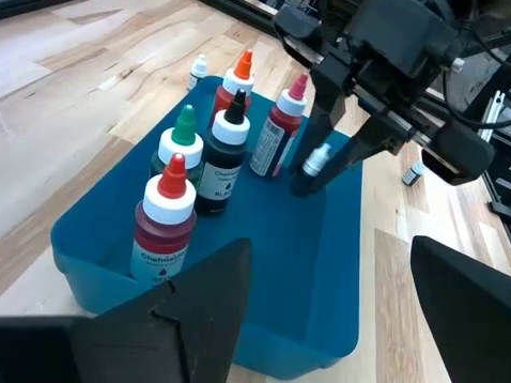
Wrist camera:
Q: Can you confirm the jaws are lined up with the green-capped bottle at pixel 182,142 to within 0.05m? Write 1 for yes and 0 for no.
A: 0
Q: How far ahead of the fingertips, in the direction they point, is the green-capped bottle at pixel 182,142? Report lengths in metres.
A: About 0.122m.
